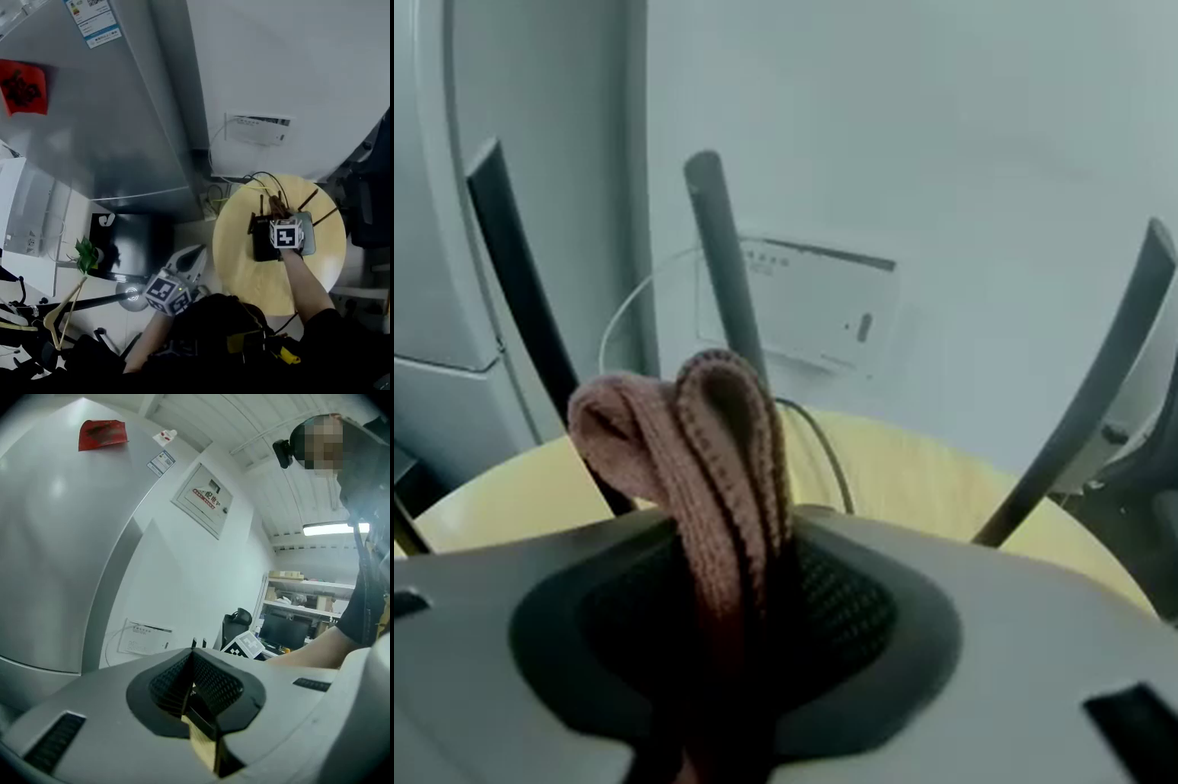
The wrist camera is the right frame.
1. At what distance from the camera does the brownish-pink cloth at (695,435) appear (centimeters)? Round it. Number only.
8
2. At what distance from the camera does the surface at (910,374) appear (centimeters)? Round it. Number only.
57
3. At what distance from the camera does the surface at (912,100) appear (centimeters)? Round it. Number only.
32
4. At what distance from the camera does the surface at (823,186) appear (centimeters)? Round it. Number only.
41
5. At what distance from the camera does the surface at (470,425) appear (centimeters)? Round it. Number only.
38
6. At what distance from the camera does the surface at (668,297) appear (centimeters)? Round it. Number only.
57
